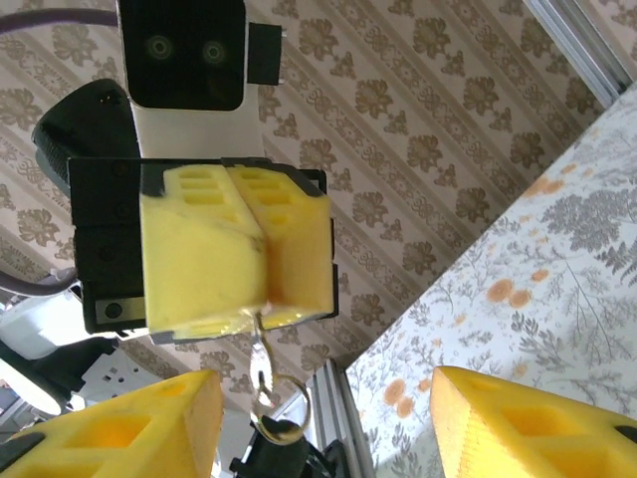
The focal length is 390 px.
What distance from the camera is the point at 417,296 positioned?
761 mm

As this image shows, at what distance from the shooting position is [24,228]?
26.34 inches

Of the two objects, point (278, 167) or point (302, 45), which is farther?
point (302, 45)

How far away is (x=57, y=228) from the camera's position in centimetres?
67.4

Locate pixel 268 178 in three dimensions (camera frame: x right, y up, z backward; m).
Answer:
(-0.017, 0.019, -0.121)

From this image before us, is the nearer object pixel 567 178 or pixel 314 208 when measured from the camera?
pixel 314 208

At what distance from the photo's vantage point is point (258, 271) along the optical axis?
78 mm

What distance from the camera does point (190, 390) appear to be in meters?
0.078

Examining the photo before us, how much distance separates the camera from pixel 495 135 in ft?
2.330

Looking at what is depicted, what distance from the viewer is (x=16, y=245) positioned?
0.673 m

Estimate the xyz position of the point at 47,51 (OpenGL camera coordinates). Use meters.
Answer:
(-0.441, 0.301, -0.618)

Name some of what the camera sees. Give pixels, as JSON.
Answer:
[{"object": "thin silvery metal key", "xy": [260, 354]}]

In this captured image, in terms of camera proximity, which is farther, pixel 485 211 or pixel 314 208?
pixel 485 211

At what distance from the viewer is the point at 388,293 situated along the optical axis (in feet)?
2.473

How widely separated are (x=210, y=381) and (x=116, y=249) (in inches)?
3.16

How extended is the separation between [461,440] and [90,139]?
0.207 metres

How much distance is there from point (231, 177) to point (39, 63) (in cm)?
71.4

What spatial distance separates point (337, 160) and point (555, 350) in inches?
17.49
